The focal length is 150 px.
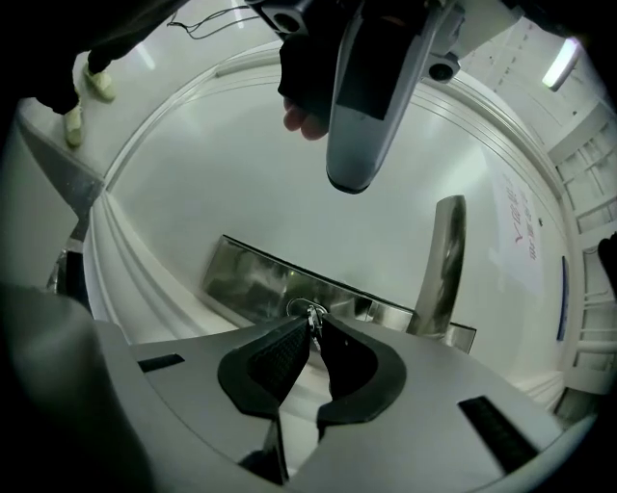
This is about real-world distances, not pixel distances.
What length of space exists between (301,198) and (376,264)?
11.2 centimetres

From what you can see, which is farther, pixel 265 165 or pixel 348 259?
pixel 265 165

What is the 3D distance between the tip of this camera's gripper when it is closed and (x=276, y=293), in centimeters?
4.1

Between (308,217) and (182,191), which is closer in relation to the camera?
(308,217)

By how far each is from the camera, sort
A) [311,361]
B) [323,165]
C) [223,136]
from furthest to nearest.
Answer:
[223,136] > [323,165] > [311,361]

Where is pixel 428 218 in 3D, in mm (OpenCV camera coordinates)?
(143, -33, 149)

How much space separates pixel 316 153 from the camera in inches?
7.27

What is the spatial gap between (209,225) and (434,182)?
31.3cm

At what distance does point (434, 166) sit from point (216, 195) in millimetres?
327

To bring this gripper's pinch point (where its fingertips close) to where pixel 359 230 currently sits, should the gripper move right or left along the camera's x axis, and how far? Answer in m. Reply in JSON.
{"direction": "right", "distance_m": 0.058}

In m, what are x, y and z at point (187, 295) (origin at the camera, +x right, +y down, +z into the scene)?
(-0.155, 0.062, 0.144)

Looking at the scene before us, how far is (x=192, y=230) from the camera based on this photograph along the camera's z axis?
168mm

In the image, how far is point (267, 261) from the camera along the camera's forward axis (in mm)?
148

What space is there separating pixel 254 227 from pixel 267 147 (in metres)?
0.137

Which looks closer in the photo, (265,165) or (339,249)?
(339,249)

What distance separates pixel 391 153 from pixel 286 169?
0.503ft

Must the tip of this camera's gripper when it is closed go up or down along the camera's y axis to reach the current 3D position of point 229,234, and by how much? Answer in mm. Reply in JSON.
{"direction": "up", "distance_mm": 66}

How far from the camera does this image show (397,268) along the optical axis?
13.8cm

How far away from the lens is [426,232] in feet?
0.476

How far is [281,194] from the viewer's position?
17.2 centimetres

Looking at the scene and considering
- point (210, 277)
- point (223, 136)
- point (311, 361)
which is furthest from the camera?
point (223, 136)

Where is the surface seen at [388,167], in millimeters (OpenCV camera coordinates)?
(103, -106, 170)

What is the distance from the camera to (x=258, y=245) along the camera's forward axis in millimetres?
156

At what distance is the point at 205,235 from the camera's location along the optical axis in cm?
16.5

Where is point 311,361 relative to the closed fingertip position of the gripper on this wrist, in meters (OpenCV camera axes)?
(0.007, 0.054, 0.006)

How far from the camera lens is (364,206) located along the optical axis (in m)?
0.159

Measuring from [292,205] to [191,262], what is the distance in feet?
0.493
